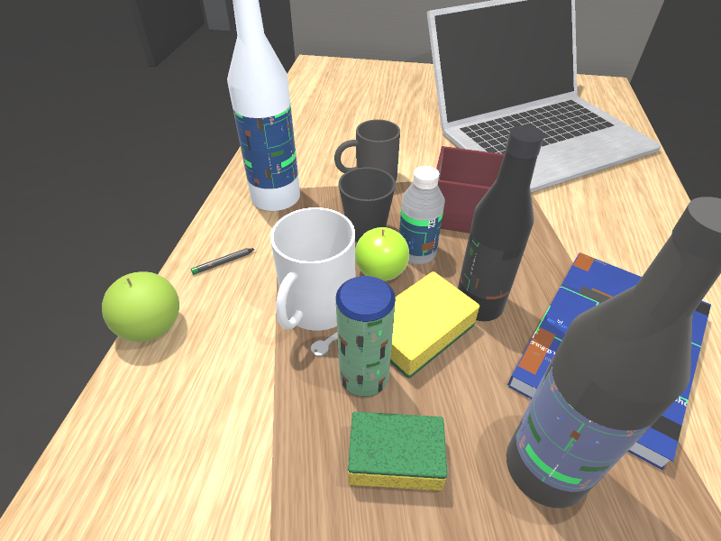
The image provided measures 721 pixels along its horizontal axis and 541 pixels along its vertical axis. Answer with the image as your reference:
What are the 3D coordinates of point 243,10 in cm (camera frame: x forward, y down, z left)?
(53.7, -29.4, 13.2)

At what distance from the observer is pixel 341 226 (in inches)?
21.37

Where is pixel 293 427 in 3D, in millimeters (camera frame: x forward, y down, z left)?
(473, 157, 67)

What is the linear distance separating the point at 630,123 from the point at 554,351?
0.620 metres

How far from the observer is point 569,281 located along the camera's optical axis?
58.4 cm

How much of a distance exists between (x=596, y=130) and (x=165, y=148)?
1820 mm

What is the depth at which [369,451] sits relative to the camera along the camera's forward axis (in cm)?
42.1

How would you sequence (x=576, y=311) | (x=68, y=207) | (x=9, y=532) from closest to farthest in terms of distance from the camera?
1. (x=9, y=532)
2. (x=576, y=311)
3. (x=68, y=207)

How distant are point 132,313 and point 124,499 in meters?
0.178

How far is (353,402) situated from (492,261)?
20.6 centimetres

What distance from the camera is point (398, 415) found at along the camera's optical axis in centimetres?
44.6

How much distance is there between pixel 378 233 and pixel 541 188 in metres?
0.323

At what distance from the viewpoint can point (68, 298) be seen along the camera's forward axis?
149.2cm

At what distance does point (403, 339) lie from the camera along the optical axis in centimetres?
50.3

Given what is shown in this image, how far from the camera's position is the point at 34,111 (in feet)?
7.684

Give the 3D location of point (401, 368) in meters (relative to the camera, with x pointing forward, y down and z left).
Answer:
(0.511, 0.105, -0.044)

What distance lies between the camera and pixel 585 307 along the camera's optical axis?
55.6cm

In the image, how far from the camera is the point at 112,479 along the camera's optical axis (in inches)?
17.34

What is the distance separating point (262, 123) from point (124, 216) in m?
1.386

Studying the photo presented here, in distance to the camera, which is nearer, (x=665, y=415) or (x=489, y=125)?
(x=665, y=415)

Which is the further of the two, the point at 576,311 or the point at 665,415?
the point at 576,311

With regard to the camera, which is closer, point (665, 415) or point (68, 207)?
point (665, 415)

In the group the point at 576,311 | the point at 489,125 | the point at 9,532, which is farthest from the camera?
the point at 489,125
